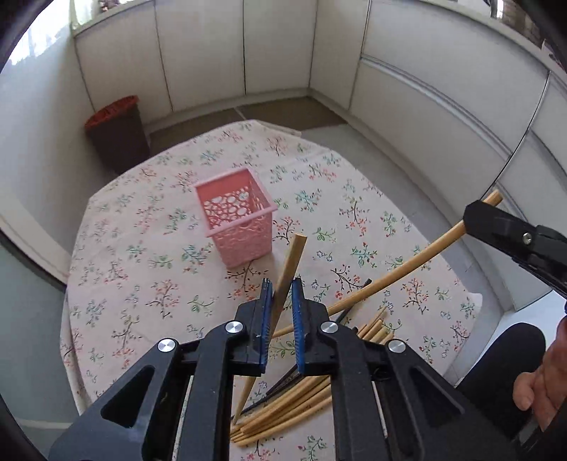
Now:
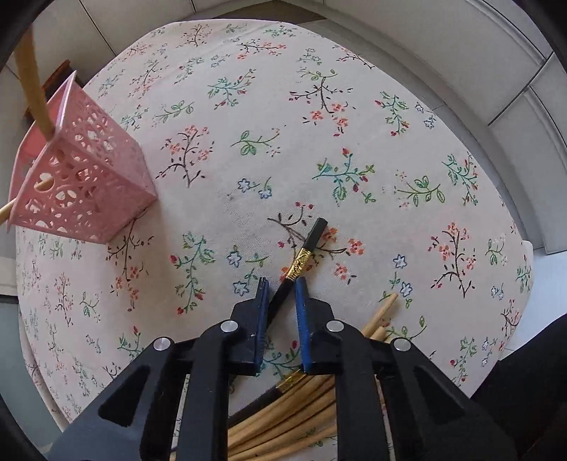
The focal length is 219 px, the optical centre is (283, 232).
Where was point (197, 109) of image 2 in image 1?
[290, 207]
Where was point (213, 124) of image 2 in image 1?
[301, 220]
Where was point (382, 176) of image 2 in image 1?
[380, 256]
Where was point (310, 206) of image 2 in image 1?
[348, 267]
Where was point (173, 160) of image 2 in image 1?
[279, 233]
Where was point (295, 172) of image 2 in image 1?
[342, 251]
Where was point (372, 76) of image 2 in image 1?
[380, 201]
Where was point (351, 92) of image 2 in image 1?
[369, 211]
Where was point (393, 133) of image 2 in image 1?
[387, 235]
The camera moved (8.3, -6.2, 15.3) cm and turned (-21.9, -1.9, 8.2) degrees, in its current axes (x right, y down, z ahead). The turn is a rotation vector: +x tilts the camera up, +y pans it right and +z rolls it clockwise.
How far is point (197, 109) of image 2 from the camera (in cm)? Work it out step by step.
In image 1: (290, 207)
Lens distortion: too large to triangulate
Estimated depth ≈ 15.9 cm
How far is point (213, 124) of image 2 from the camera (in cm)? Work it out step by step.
In image 1: (301, 220)
Lens distortion: too large to triangulate
Estimated depth ≈ 15.4 cm
